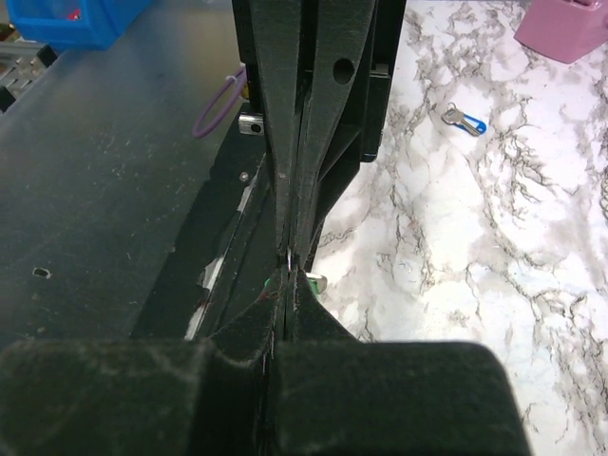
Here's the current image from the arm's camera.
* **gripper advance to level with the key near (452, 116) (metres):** 0.33
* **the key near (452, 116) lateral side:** right
